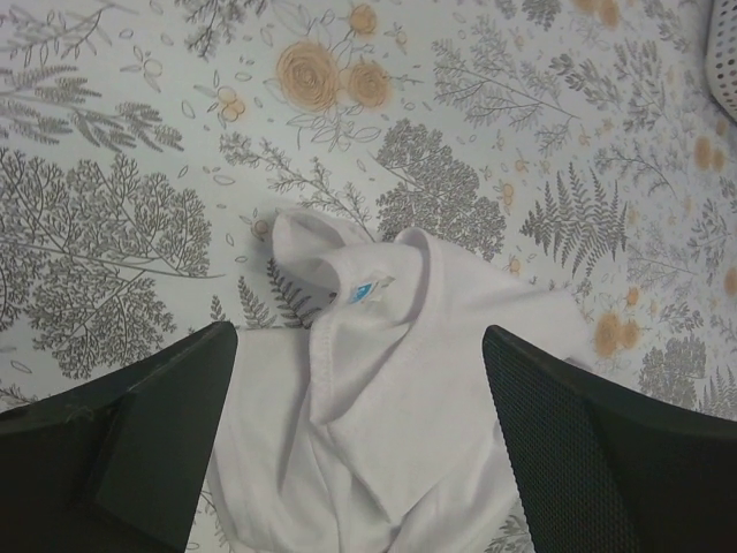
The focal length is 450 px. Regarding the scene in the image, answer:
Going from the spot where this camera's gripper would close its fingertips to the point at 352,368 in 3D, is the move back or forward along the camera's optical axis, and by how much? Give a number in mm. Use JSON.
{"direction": "forward", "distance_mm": 119}

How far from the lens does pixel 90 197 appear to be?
0.210 m

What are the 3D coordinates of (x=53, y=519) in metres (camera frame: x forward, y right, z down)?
(0.065, -0.045, 0.035)

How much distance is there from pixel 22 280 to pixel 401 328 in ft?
0.634

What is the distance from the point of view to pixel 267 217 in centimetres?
25.5

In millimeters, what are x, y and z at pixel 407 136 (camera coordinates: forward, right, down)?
(301, 32, -96)

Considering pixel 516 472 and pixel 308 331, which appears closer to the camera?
pixel 516 472

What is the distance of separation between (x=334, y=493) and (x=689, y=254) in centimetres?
49.6

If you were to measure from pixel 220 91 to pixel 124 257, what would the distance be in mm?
100

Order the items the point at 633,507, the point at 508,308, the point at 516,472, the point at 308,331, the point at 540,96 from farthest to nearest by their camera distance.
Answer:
the point at 540,96, the point at 508,308, the point at 308,331, the point at 516,472, the point at 633,507

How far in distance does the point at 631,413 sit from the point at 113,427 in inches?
3.53

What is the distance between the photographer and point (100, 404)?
8.0 cm

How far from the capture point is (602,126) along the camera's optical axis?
16.30 inches

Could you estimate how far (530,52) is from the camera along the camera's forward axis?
0.358m

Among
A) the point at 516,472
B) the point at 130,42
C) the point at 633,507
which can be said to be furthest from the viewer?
the point at 130,42

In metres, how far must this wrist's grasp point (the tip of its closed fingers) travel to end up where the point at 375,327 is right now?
0.122

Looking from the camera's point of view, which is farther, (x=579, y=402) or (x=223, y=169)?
(x=223, y=169)

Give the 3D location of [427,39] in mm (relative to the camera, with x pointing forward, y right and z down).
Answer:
(305, 47, -164)

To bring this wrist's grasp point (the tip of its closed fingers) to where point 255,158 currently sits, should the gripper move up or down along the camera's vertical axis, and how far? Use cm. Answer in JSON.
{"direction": "up", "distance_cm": 8.6}

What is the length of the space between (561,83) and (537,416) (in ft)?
1.200

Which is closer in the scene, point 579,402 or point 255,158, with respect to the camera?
point 579,402

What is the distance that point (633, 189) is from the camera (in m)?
0.447

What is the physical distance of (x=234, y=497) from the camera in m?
0.251

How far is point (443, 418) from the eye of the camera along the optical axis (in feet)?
0.953

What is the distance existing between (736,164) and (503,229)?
0.431 m

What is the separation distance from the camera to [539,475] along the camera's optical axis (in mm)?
101

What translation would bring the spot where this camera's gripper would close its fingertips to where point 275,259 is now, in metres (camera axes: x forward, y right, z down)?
(0.093, -0.043, -0.029)
